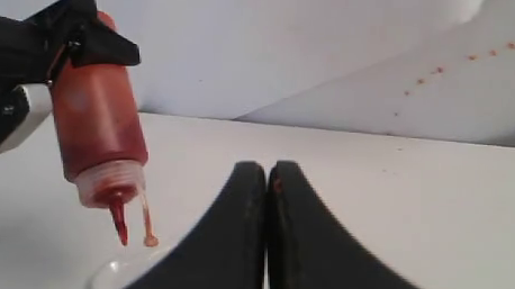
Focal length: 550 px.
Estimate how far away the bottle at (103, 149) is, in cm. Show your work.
True size ≈ 15.3 cm
Edge pixels: (87, 65), (121, 241)
Size in the image = √((121 - 87)² + (241 - 65)²) = 179 px
Distance from the camera = focal length · true size / size in the image = 550 · 15.3 / 179 = 47.0 cm
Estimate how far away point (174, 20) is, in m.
0.779
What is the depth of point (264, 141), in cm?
76.8
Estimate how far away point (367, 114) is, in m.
0.732
